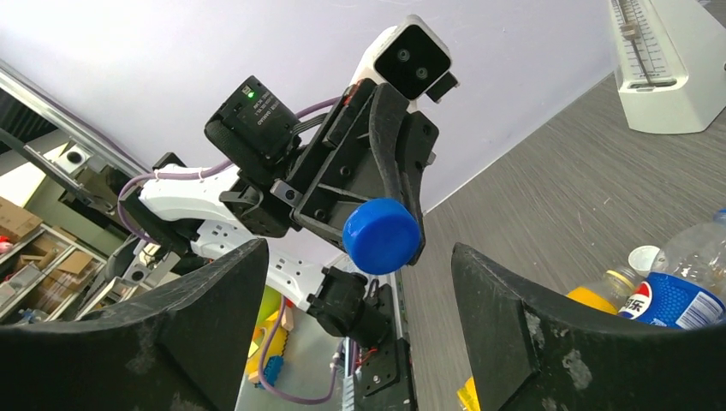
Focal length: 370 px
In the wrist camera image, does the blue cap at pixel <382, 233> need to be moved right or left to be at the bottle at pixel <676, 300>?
right
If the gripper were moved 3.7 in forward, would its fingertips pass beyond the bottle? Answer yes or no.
yes
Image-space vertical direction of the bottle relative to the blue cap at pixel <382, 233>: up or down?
down
